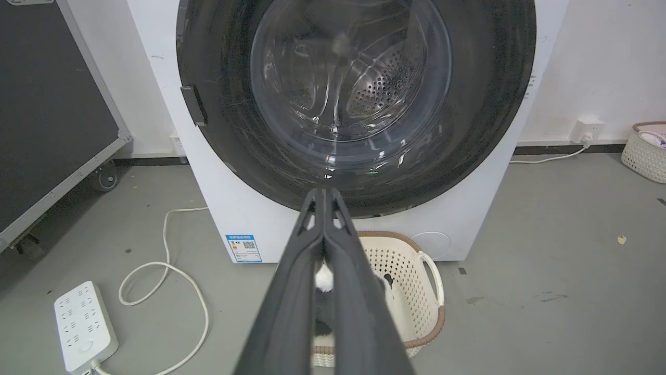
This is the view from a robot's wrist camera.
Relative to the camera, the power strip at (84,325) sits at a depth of 56 cm.
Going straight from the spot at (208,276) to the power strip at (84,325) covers 29 cm.
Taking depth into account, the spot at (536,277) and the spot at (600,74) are 81 cm apart.
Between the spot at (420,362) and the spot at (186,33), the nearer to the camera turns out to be the spot at (186,33).
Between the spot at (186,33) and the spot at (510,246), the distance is 88 cm.
